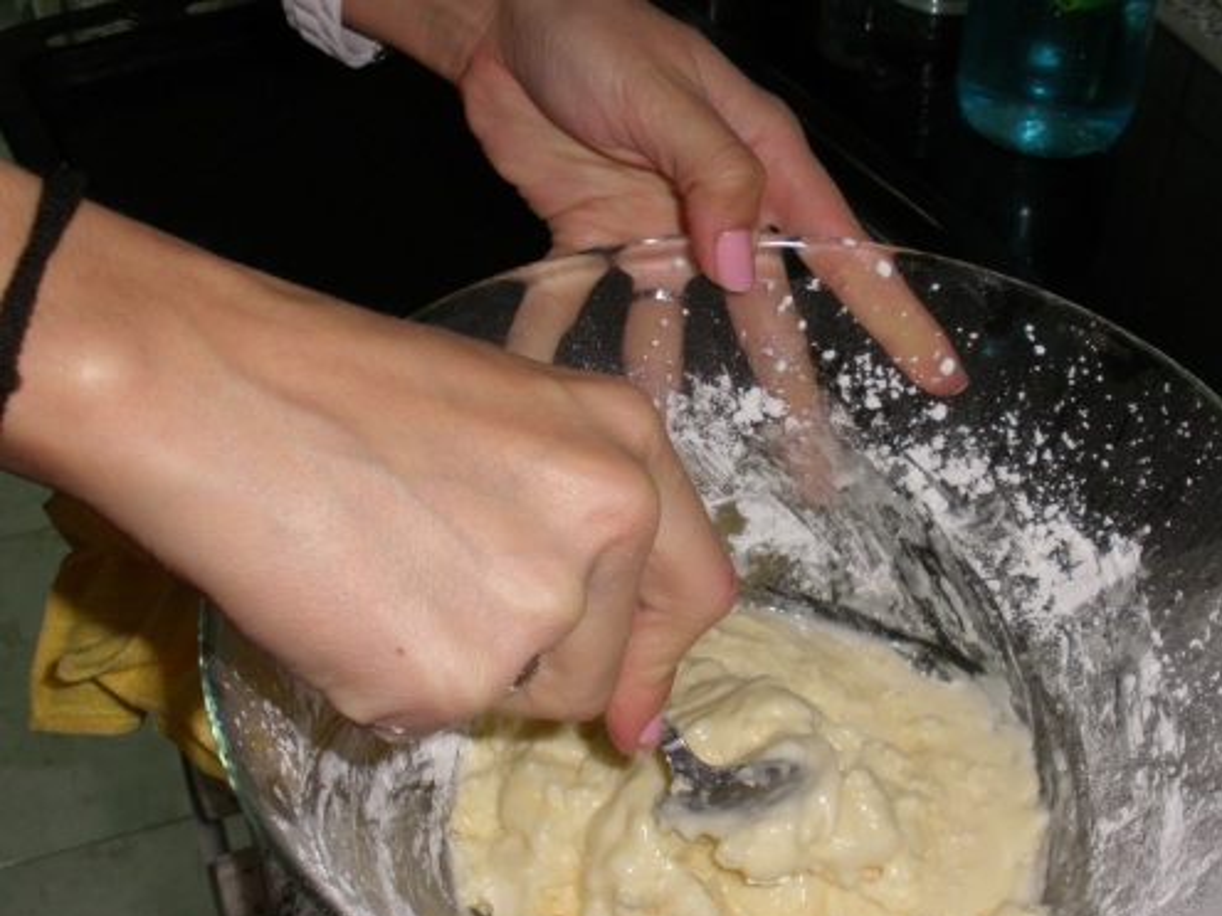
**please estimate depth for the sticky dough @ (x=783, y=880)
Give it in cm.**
58.1

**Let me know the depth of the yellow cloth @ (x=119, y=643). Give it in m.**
0.661

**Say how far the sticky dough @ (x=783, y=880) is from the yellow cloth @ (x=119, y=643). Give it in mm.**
232

